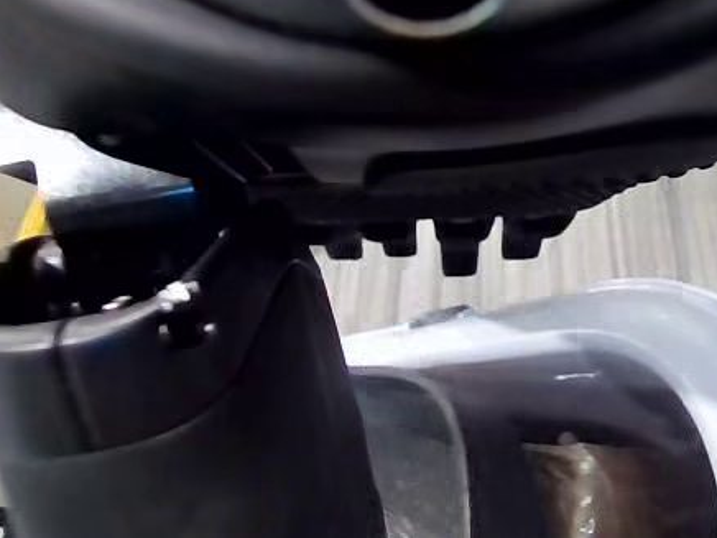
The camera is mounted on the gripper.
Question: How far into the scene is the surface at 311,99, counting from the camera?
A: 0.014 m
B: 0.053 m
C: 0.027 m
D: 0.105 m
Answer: B

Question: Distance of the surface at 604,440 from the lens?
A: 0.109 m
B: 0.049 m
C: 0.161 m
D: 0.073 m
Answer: A

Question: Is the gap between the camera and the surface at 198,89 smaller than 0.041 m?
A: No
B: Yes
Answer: A

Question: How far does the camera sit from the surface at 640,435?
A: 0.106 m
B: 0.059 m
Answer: A

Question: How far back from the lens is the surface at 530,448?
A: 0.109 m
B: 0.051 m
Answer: A

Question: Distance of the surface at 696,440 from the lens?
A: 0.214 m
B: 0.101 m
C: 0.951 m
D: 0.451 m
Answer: B

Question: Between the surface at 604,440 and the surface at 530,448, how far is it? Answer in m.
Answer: 0.017 m

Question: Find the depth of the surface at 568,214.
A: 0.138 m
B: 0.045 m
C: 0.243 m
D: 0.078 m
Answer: D

